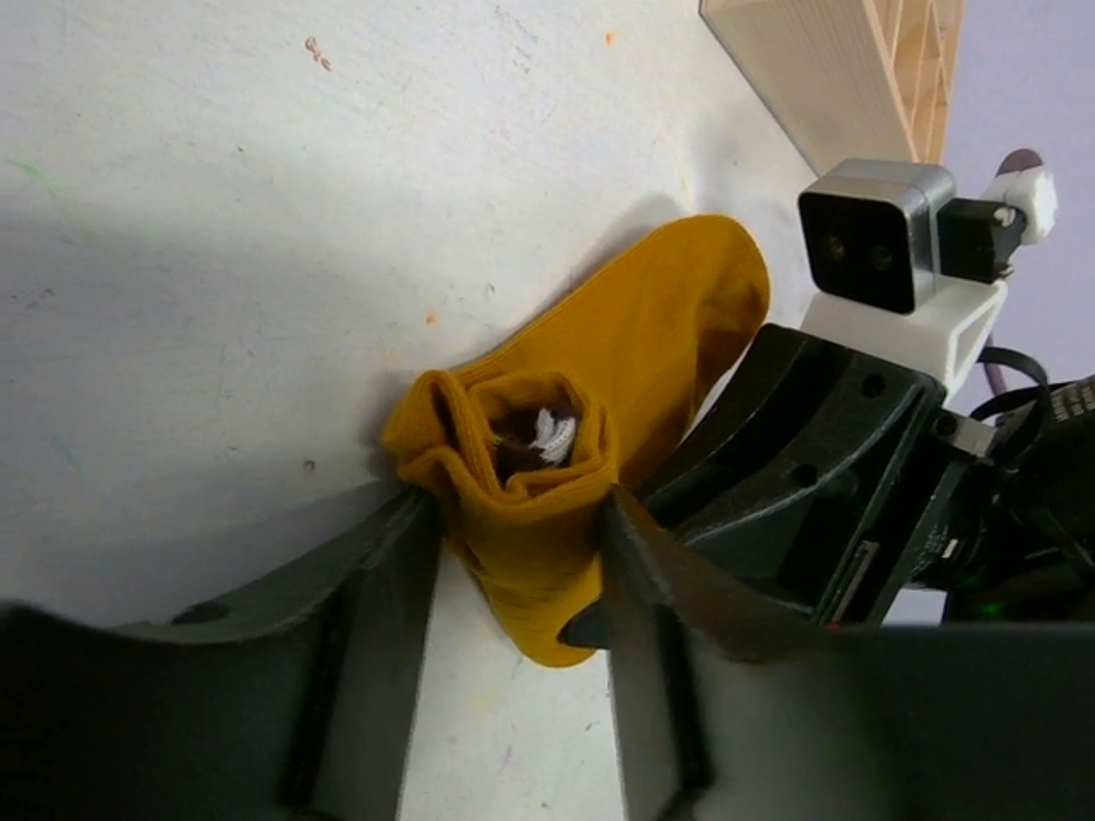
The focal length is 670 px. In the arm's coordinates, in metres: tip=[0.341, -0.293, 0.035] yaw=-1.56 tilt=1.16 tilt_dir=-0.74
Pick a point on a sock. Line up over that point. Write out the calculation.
Sock: pixel (637, 346)
Where the gripper would land: (518, 494)
Error right in the image ≈ 0.074 m
Error up in the image ≈ 0.030 m
Image right, in the arm's axes = (cos(yaw), sin(yaw)) = (cos(-1.56), sin(-1.56)) = (0.011, -1.000)
Image up, in the arm's axes = (-sin(yaw), cos(yaw)) = (1.000, 0.011)
Move = error right × image right + error up × image up = 0.074 × (0.011, -1.000) + 0.030 × (1.000, 0.011) = (0.031, -0.074) m
Goal = tip + move = (0.341, -0.293) + (0.031, -0.074) = (0.372, -0.367) m
Length of the move = √(0.031² + (-0.074)²) = 0.080 m
Already lined up (within 0.02 m)? 0.080 ≥ 0.02, so no
